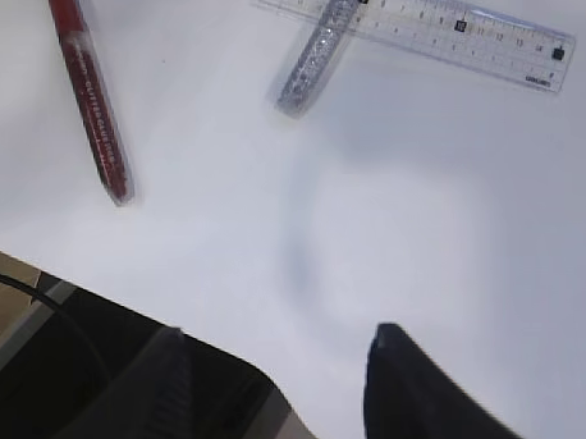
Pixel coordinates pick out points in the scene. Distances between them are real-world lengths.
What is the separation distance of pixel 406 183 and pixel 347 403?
4.88 inches

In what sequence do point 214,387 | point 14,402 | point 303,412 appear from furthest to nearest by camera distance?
1. point 214,387
2. point 14,402
3. point 303,412

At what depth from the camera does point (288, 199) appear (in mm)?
343

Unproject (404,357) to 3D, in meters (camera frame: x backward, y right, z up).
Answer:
(-0.101, 0.018, -0.022)

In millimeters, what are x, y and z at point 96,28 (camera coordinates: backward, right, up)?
(-353, -111, 108)

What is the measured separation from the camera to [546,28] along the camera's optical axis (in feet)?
1.040

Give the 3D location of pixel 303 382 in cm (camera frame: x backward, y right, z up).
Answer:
(-34.9, 0.6, -9.0)

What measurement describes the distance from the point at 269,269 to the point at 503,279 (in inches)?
4.85

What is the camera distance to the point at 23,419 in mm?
575

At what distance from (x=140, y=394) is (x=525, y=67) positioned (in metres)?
0.287

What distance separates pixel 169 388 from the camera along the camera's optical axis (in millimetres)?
97

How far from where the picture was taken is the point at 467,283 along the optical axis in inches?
13.05

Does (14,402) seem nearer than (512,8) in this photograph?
No

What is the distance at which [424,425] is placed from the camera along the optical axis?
0.273 feet

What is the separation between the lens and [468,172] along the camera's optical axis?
1.075 ft

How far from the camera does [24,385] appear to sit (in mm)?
596

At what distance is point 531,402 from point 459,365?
4.0 centimetres

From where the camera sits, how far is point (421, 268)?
0.335 metres

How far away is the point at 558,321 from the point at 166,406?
0.278 meters

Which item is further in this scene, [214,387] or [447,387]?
[214,387]

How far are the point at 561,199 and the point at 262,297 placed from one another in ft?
0.536

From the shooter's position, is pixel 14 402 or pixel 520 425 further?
pixel 14 402

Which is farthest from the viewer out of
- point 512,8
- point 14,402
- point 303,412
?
point 14,402
